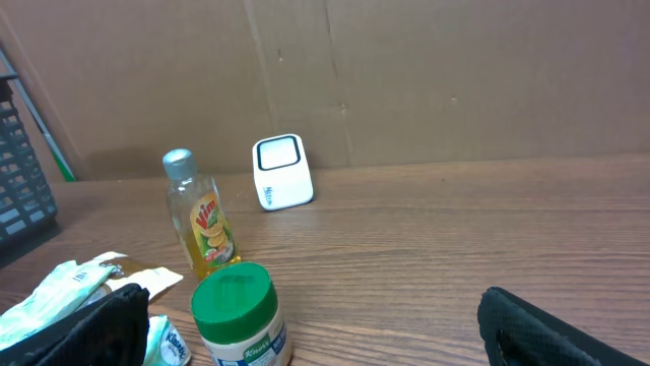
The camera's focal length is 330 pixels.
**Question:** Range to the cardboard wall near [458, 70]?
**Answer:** About 52.0cm

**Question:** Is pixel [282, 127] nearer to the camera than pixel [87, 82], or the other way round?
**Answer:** Pixel [282, 127]

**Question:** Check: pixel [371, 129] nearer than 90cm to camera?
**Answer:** Yep

